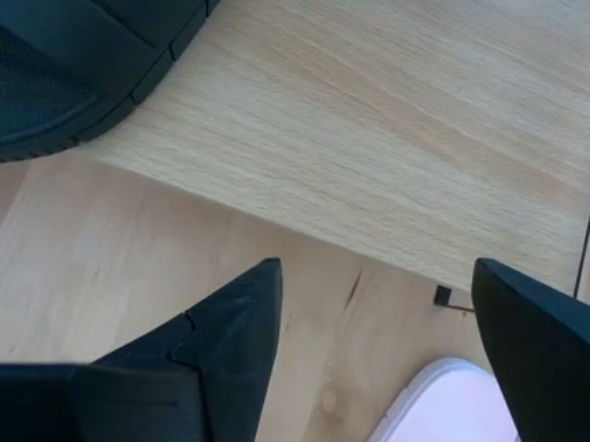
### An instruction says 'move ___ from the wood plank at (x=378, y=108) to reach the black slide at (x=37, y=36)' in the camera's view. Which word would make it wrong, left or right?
Right.

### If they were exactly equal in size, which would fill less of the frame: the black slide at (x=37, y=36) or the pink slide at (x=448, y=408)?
The pink slide.

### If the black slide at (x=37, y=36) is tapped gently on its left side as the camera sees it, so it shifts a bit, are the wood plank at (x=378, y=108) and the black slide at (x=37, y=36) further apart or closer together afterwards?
Closer together.

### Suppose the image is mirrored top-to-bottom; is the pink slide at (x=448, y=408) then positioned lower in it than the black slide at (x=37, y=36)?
No.

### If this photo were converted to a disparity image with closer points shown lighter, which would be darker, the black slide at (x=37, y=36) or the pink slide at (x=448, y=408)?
The pink slide.

